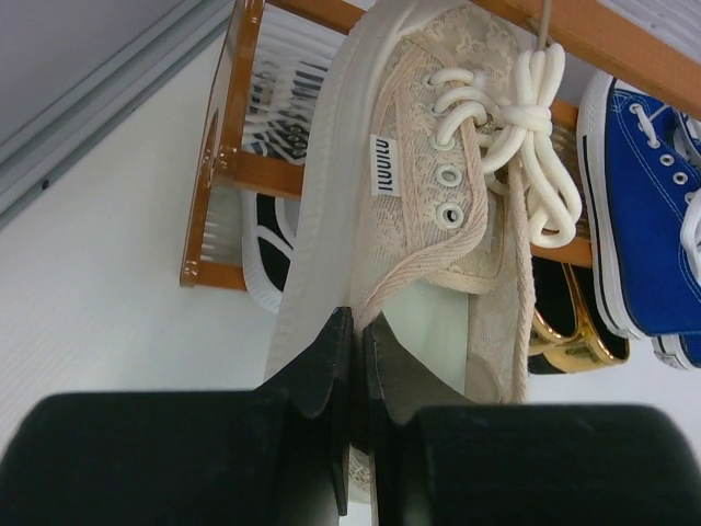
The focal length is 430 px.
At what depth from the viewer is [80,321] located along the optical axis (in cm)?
32.4

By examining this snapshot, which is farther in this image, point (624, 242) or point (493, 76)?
point (624, 242)

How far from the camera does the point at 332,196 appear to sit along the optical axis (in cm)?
15.9

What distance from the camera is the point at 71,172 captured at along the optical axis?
0.340 meters

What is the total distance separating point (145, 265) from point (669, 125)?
44.6 cm

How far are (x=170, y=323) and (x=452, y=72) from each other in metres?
0.294

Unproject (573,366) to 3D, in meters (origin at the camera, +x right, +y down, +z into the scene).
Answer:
(0.221, 0.104, 0.431)

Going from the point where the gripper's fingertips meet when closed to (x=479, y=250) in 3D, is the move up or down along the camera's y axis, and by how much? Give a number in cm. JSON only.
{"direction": "up", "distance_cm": 2.4}

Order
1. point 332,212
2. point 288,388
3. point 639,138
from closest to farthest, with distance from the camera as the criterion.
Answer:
point 288,388 < point 332,212 < point 639,138

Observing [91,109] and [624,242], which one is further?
[91,109]

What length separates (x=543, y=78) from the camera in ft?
0.504

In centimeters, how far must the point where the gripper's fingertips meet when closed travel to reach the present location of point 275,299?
19.5

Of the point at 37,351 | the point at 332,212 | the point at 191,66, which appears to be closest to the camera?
the point at 332,212

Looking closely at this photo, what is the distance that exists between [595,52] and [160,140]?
1.107 ft

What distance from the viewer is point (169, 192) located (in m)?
0.370

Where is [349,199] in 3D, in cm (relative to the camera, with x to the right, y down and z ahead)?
(-0.2, -2.2, 15.1)

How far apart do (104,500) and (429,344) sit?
147 millimetres

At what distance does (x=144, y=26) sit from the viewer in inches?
15.38

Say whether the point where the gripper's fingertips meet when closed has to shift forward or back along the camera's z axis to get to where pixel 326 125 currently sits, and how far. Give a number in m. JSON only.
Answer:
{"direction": "forward", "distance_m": 0.022}

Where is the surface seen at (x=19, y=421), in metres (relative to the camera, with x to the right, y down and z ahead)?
(-0.237, 0.111, 0.298)

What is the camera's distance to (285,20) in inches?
12.93

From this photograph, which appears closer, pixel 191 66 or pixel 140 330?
pixel 140 330

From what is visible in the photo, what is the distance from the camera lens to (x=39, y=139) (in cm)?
34.0

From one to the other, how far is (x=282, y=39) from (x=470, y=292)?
267 mm

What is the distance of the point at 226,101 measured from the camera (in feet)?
0.743

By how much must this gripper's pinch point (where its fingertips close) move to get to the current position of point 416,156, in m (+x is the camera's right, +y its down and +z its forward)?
(0.021, -0.058, 0.007)

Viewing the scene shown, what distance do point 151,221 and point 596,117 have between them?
38.3cm
